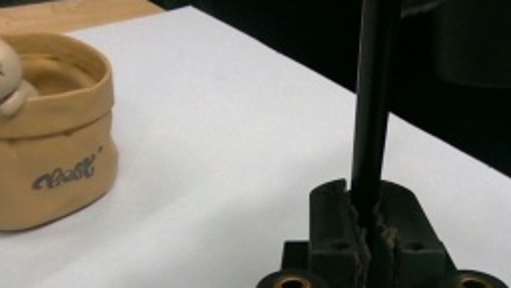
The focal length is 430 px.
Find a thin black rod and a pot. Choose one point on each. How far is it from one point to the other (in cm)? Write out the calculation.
Thin black rod: pixel (376, 83), depth ≈ 8.3 cm
Pot: pixel (22, 155), depth ≈ 20.0 cm
Difference in the image plane ≈ 14.9 cm
Depth difference = 20.0 − 8.3 = 11.7 cm
Distance = √(difference in the image plane² + depth difference²) = √(14.9² + 11.7²) = 18.9 cm
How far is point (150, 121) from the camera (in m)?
0.329
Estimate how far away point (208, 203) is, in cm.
28.4
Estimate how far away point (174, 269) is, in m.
0.239
